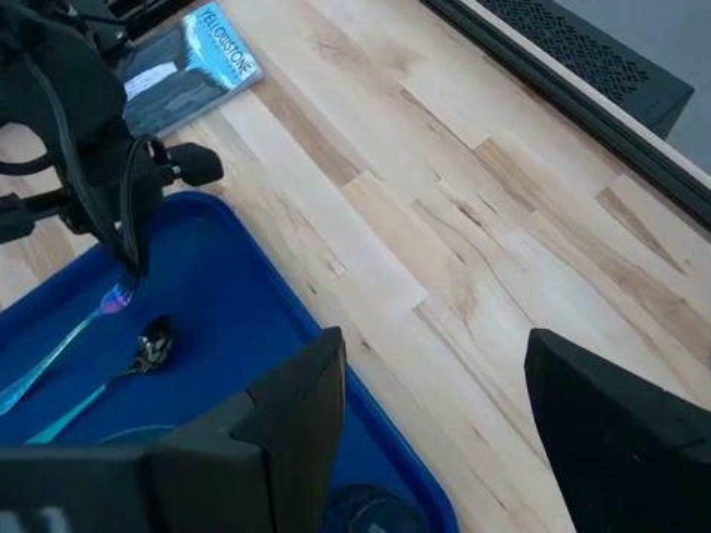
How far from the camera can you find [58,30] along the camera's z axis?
0.30m

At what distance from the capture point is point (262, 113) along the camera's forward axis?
0.57 m

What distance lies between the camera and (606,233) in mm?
427

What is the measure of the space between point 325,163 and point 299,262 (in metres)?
0.12

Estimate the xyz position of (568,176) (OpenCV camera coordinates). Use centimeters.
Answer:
(20.8, -8.8, 45.6)

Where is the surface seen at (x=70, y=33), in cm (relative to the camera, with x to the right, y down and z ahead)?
(-17.4, -14.3, 30.9)

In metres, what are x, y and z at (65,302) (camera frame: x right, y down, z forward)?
(-0.299, 0.038, 0.522)

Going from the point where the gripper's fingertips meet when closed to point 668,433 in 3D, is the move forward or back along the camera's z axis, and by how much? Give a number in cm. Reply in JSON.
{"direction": "back", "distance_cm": 4.9}

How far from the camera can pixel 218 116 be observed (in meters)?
0.58

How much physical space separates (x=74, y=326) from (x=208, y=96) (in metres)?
0.30

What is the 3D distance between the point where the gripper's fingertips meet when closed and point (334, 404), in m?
0.03

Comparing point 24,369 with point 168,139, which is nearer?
point 24,369

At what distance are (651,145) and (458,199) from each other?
0.19 meters

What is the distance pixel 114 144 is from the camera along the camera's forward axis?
38.2 centimetres

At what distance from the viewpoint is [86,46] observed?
1.039ft

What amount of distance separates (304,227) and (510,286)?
0.696 feet

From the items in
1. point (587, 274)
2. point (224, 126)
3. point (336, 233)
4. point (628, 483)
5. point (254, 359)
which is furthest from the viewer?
point (224, 126)

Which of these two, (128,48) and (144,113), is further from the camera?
(128,48)

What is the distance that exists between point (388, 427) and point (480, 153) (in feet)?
0.94

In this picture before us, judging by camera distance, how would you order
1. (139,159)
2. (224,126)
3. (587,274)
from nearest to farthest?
(139,159) → (587,274) → (224,126)

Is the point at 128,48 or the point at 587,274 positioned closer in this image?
the point at 587,274

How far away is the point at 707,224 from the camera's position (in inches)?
15.95

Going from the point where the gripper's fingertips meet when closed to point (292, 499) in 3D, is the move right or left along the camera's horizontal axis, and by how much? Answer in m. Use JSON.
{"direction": "left", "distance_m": 0.029}

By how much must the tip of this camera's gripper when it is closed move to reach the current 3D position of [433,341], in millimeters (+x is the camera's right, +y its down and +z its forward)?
(50, 47, 316)

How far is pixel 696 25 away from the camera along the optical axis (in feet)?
4.57

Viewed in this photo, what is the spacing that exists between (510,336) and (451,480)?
0.13 m

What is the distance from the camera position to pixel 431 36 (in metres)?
0.56
